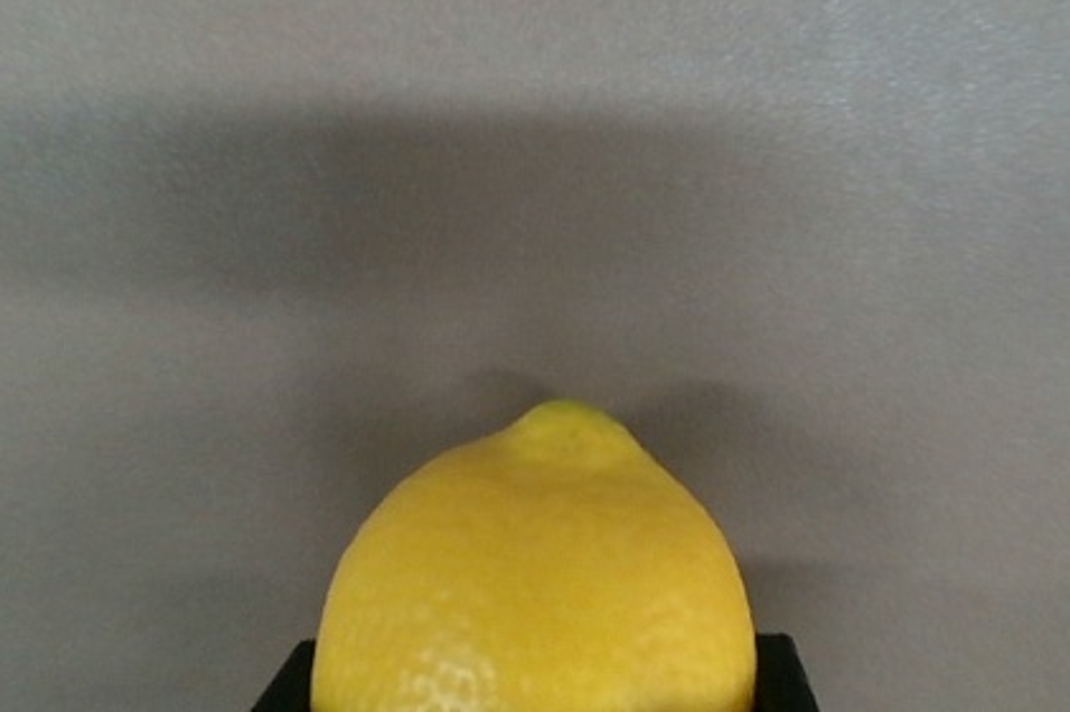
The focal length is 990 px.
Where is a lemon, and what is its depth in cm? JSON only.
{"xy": [537, 647], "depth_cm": 11.7}
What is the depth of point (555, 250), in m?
0.167
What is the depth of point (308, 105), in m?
0.165
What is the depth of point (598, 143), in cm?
16.4
